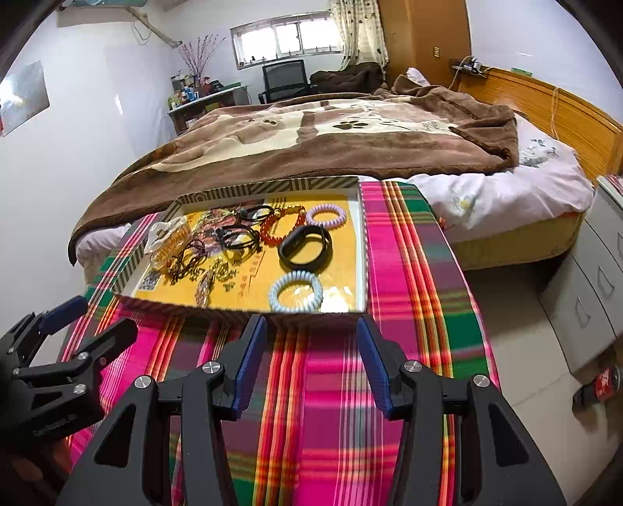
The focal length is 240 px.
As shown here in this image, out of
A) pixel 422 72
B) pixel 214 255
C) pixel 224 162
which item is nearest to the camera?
pixel 214 255

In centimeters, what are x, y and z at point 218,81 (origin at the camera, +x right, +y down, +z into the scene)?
(-96.8, -190.2, 187.0)

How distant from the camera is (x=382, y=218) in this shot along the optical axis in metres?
0.315

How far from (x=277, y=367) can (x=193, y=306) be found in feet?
0.323

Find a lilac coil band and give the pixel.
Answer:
(326, 215)

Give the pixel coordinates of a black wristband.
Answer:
[306, 248]

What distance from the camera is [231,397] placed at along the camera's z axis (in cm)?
6.6

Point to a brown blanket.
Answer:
(312,132)

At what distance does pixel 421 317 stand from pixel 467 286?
0.237 feet

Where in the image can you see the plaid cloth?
[331, 389]

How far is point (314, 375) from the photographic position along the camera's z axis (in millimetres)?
185

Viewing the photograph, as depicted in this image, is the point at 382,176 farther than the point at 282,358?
Yes

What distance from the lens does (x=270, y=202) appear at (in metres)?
0.377

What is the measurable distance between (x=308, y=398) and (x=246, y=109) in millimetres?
1850

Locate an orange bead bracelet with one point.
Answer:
[281, 229]

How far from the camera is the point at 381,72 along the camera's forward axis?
174.2 centimetres

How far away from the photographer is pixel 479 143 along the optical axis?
620 mm

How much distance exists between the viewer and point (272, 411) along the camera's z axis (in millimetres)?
166

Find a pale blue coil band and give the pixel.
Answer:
(295, 291)

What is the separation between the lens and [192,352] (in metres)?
0.212

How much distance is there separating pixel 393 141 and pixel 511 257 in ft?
1.683

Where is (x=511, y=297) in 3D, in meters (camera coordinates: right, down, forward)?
(0.804, 0.145, 0.694)

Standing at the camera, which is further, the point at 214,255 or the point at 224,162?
the point at 224,162
